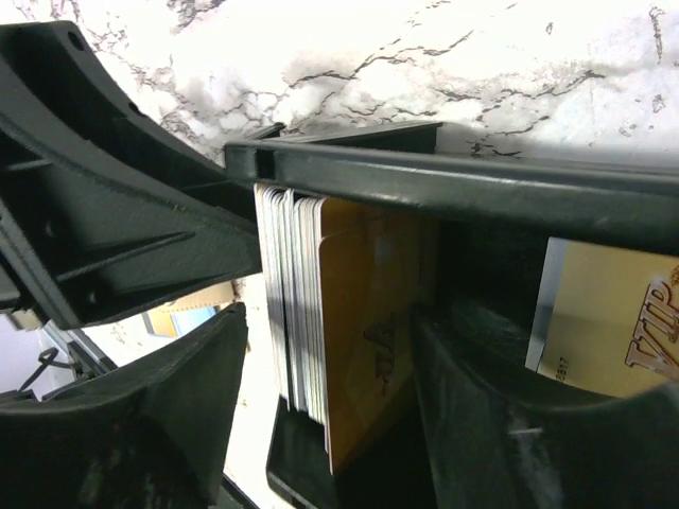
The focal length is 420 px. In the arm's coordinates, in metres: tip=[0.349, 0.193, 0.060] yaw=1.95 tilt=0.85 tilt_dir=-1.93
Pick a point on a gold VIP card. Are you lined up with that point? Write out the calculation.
Gold VIP card: at (605, 334)
Where the gripper would land if lowered vertically: (326, 311)
Offset right in the picture ≈ 0.081 m
Offset up in the picture ≈ 0.005 m, ignoring height (the point only appears below the landing spot because of the viewpoint)
Picture right, in the arm's axes = (cos(yaw), sin(yaw)) = (cos(1.95), sin(1.95)) = (-0.370, 0.929)
Picture up, in the arm's axes = (-sin(yaw), cos(yaw)) = (-0.929, -0.370)
Move = offset right * picture right + offset up * picture up = 0.081 * (-0.370, 0.929) + 0.005 * (-0.929, -0.370) = (-0.035, 0.073) m
Goal = tip + move = (0.349, 0.193) + (-0.035, 0.073) = (0.314, 0.266) m
Length of the move = sqrt((-0.035)^2 + 0.073^2) = 0.081 m
Lined up (within 0.02 m)? 0.081 >= 0.02, so no
